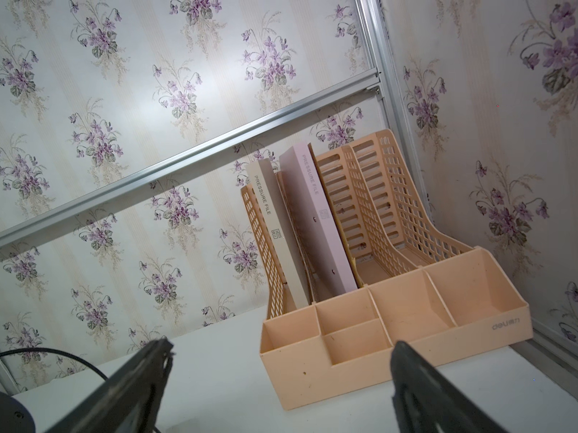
> If you measured from the camera, would the peach lattice file rack at pixel <391, 318> or the point at <190, 61> be closer?
peach lattice file rack at pixel <391, 318>
> closer one? the point at <522, 151> / the point at <293, 82>
point at <522, 151>
> Depth of the point at <197, 111> from the viewer (cm)? Leave out the unit.
54.9
> Is the distance from the camera to the point at <155, 310> greater than the distance to the point at <348, 162>? True or false?
True.
> Has the point at <25, 228> got more than 100 centimetres of space between it and the camera? True or false?
False.
> Q: distance between the peach lattice file rack at pixel <391, 318> and the point at <522, 151> (cm)? Leave out the unit.
26.5
> What's the straight distance from the point at <25, 228> over to the point at <348, 162> (cm)? Leave out the unit.
78.1
